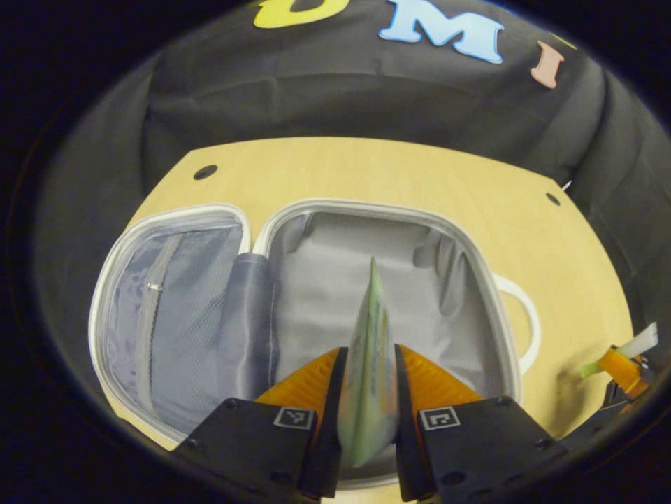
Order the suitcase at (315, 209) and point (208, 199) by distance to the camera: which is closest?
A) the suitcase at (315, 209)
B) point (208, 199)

A

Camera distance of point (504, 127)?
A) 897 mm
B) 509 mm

B

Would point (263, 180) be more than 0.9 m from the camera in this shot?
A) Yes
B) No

B

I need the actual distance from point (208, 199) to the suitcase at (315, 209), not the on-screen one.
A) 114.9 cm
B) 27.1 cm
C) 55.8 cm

B

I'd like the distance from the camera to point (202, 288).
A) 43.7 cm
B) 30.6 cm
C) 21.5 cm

C

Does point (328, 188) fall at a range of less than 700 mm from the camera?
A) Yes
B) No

A

